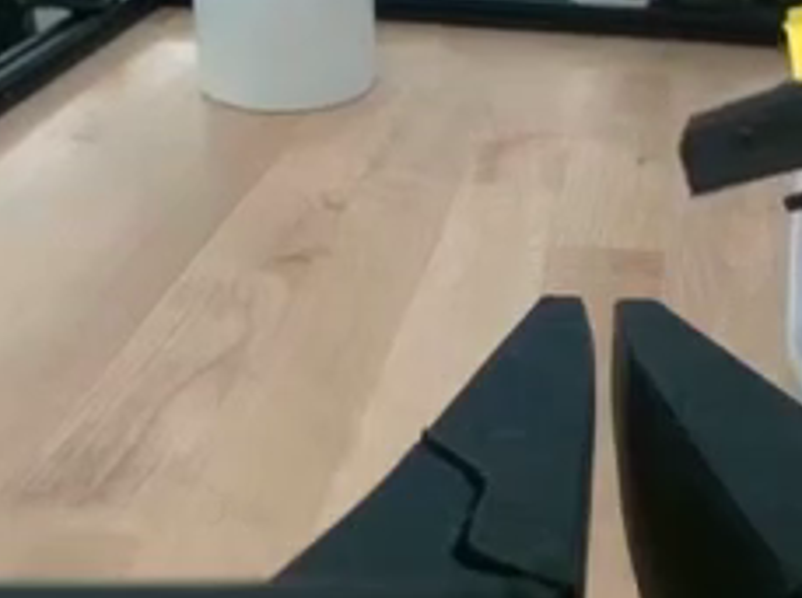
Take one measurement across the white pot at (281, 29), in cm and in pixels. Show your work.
True span ≈ 9.1 cm
Opposite edges: (197, 26), (372, 26)
Apparent span = 372 − 197 = 175 px
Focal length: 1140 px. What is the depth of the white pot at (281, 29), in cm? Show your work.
Depth = focal length × true span / apparent span = 1140 × 9.1 / 175 = 59.3 cm
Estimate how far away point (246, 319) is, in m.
0.42
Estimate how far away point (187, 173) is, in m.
0.53
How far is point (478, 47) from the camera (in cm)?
69.1
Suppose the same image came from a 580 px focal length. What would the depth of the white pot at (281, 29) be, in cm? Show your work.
Depth = focal length × true span / apparent span = 580 × 9.1 / 175 = 30.2 cm
